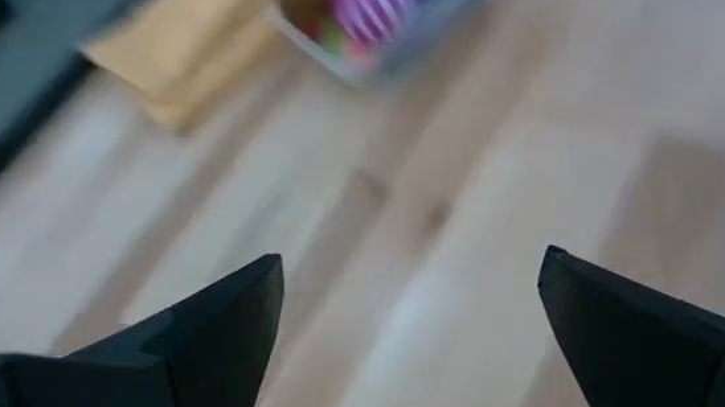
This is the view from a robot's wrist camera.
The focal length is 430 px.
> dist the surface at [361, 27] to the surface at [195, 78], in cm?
~18.0 cm.
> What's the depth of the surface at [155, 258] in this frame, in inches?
~13.2 in.
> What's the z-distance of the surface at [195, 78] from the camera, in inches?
~14.8 in.
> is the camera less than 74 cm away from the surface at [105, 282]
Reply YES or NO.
YES.
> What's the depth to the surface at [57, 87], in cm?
~42.9 cm.
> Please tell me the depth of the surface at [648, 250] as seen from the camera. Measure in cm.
~25.0 cm.
